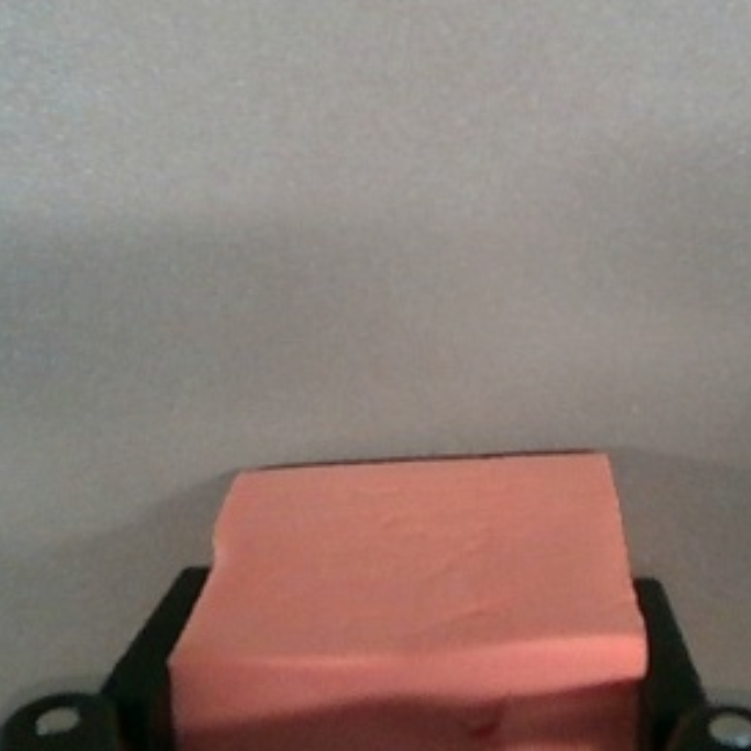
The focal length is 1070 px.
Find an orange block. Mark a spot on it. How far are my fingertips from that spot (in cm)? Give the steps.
Where the fingertips would meet: pixel (420, 659), depth: about 16.4 cm
Orange block: pixel (408, 664), depth: about 12.0 cm
Ahead = object depth - fingertip depth = 12.0 - 16.4 = -4.4 cm
Right of the fingertips: about 0.1 cm
Down from the fingertips: about -1.6 cm
Distance = sqrt(ahead^2 + right^2 + down^2) = sqrt((-4.4)^2 + 0.1^2 + (-1.6)^2) = 4.7 cm
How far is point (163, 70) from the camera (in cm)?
17.4
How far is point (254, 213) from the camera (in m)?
0.177
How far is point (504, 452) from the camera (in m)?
0.182
